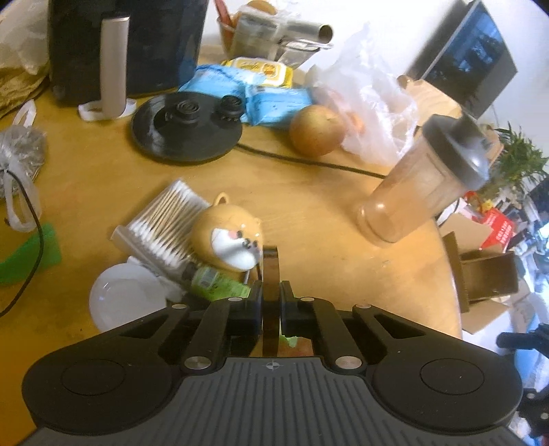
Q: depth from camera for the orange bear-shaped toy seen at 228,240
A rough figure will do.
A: Estimated at 19 centimeters.
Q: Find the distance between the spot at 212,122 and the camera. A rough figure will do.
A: About 31 centimeters.
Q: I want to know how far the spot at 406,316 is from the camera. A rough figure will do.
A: I'd estimate 28 centimeters.
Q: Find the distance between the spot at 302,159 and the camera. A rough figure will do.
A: That's 33 centimeters.
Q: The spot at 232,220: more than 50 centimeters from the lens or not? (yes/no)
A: No
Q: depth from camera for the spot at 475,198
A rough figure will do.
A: Roughly 103 centimeters from the viewpoint.
